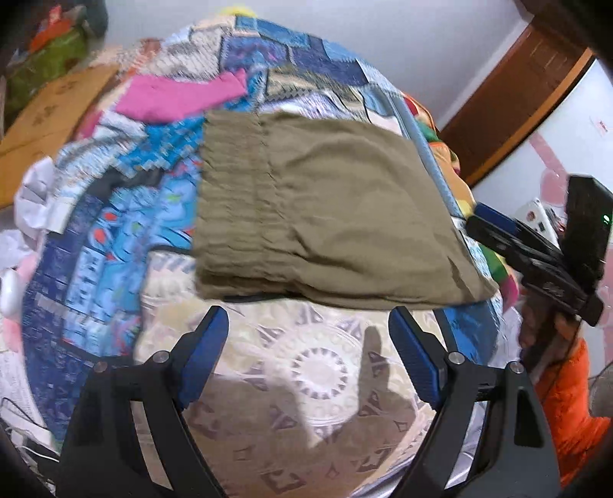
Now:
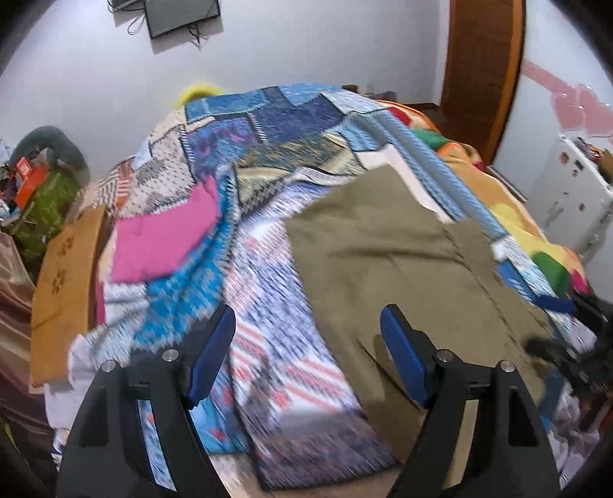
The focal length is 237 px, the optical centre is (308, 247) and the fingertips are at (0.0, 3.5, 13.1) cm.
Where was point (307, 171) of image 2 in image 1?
[332, 94]
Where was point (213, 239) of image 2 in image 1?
[232, 108]
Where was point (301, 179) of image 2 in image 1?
[327, 95]
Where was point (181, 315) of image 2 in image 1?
[178, 147]
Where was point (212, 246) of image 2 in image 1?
[230, 111]
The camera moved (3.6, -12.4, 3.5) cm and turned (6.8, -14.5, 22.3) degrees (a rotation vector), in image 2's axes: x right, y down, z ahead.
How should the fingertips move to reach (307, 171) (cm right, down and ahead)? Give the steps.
In image 1: (332, 94)
Lens distortion: too large to triangulate
Estimated depth ~ 32.6 cm
Right of the camera ~ -0.2 cm
Down from the camera ~ -10.9 cm
Offset = (right, down, depth) - fingertips = (-0.2, -10.9, 32.6) - (0.0, 3.5, 13.1) = (-0.2, -14.4, 19.5) cm
Between the fingers? no
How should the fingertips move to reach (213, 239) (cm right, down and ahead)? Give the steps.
In image 1: (232, 108)
Lens distortion: too large to triangulate
Estimated depth ~ 32.7 cm
Right of the camera ~ -13.9 cm
Down from the camera ~ -1.0 cm
Offset = (right, down, depth) - fingertips = (-13.9, -1.0, 32.7) - (0.0, 3.5, 13.1) = (-13.9, -4.5, 19.6) cm
Between the fingers? no
